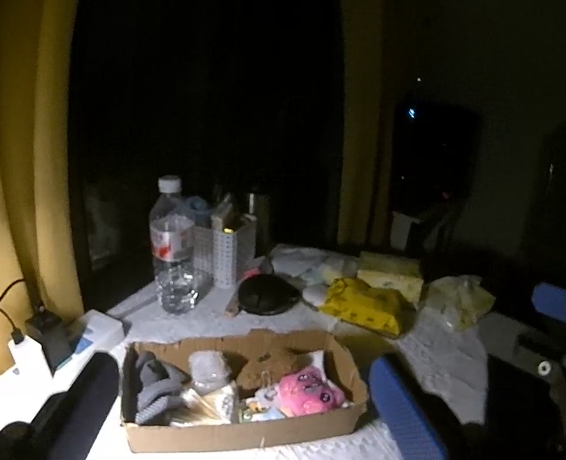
lens-to-white perforated holder near (230, 254) distance: 623mm.
lens-to-point (253, 453) distance: 334mm.
lens-to-black round case near (268, 292) distance: 575mm.
lens-to-shallow cardboard box near (245, 438) distance: 318mm.
